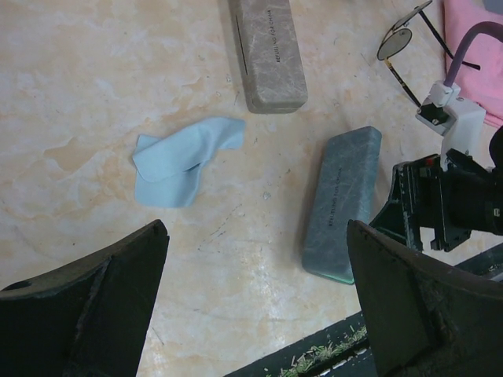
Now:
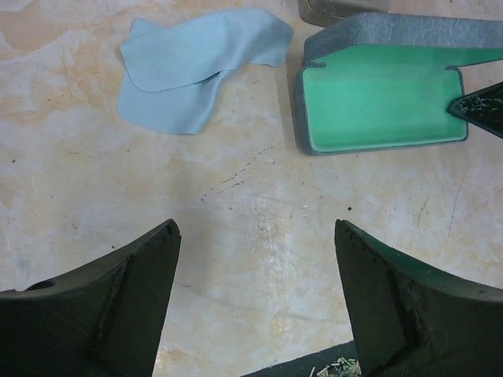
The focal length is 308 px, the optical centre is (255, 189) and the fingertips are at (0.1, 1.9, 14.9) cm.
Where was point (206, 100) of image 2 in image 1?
[193, 183]
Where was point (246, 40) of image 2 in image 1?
[214, 140]
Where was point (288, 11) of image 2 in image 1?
[240, 108]
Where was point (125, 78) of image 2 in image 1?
[137, 176]
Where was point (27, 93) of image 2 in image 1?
[77, 198]
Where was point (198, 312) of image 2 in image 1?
[206, 327]
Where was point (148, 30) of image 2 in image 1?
[149, 142]
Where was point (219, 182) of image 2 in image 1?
[209, 235]
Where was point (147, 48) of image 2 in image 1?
[150, 155]
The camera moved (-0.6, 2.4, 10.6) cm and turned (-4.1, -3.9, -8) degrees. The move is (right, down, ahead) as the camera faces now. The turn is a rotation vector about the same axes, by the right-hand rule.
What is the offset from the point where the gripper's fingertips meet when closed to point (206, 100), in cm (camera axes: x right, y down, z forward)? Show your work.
Match in image 1: (193, 183)
Lens distortion: small
With the camera's turn undone = (193, 183) rotated by (4.1, 3.9, 8) degrees = (217, 154)
Parallax in y = 154 - 100 = 54 px
Pixels from centre = 154 - 189 = -35 px
Depth = (focal length * move down - pixels from centre * move ahead) / parallax = (308 * 2.4 - (-35) * 10.6) / 54 = (739.2 - (-371)) / 54 = 1110.2 / 54 = 20.6 cm
Right of the camera = (x - centre x) * depth / focal length = (206 - 255) * 20.6 / 308 = -3.3 cm
Down from the camera = (y - centre y) * depth / focal length = (100 - 189) * 20.6 / 308 = -6.0 cm
Offset = (right, down, depth) - fingertips = (-3.3, -6.0, 20.6) - (0.1, 1.9, 14.9) = (-3.4, -7.9, 5.7) cm
Between the fingers? no
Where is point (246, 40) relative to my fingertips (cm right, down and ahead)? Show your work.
Match in image 1: (214, 140)
Lens distortion: small
With the camera's turn undone = (214, 140) rotated by (4.1, 3.9, 8) degrees = (243, 114)
Parallax in y = 114 - 40 = 74 px
Pixels from centre = 114 - 189 = -75 px
Depth = (focal length * move down - pixels from centre * move ahead) / parallax = (308 * 2.4 - (-75) * 10.6) / 74 = (739.2 - (-795)) / 74 = 1534.2 / 74 = 20.7 cm
Right of the camera = (x - centre x) * depth / focal length = (246 - 255) * 20.7 / 308 = -0.6 cm
Down from the camera = (y - centre y) * depth / focal length = (40 - 189) * 20.7 / 308 = -10.0 cm
Offset = (right, down, depth) - fingertips = (-0.6, -10.0, 20.7) - (0.1, 1.9, 14.9) = (-0.7, -11.9, 5.8) cm
Between the fingers? no
